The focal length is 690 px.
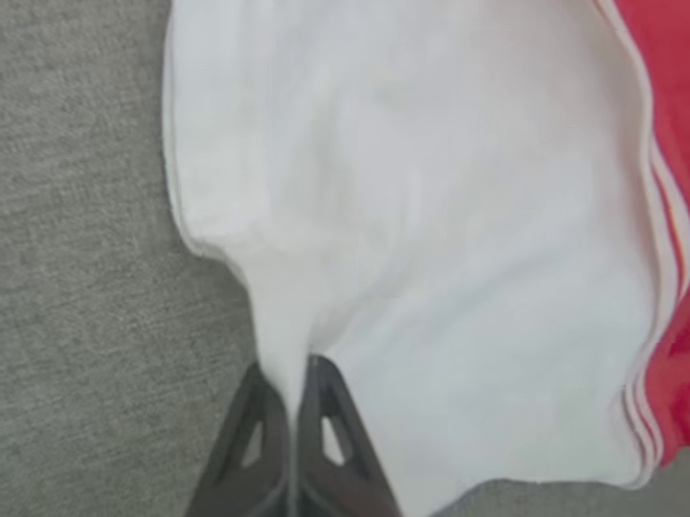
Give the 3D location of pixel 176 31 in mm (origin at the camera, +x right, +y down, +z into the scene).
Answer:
(-30, -41, 125)

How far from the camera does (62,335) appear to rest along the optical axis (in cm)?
11.9

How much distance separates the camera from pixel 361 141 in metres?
0.140

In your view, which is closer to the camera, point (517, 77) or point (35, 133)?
point (35, 133)

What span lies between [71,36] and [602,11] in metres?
0.113

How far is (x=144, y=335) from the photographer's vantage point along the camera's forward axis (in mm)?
124

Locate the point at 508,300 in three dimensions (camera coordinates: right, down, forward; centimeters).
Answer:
(3.5, 0.9, 15.1)

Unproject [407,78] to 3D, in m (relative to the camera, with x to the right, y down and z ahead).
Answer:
(0.013, -0.036, 0.146)

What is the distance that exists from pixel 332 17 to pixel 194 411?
82 mm

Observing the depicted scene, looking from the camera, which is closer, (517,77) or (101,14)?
(101,14)

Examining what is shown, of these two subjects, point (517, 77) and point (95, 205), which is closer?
point (95, 205)

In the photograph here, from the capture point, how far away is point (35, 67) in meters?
0.117

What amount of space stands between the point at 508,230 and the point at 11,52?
0.103 m

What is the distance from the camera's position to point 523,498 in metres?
0.165

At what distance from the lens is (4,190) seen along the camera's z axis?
0.377ft

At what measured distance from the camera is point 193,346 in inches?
5.04

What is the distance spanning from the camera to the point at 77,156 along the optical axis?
4.72 inches

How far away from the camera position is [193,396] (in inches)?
5.06

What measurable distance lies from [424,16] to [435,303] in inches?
2.33

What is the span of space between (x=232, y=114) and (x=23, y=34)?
0.039 m

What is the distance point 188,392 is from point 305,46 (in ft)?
0.233
